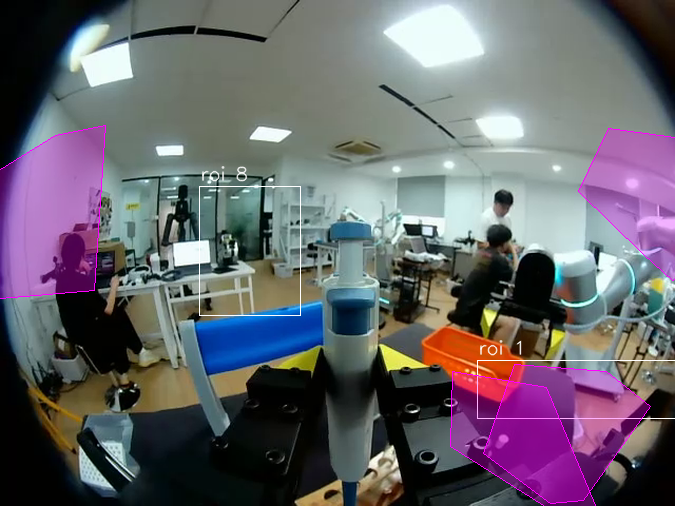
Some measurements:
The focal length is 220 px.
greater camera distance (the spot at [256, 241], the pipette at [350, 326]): The spot at [256, 241].
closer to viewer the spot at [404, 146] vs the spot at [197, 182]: The spot at [404, 146].
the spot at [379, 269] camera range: 308 centimeters.
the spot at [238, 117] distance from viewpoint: 236 centimeters.
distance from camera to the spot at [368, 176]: 582 centimeters.
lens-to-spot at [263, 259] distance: 555 centimeters.
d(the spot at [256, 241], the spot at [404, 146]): 430 centimeters.
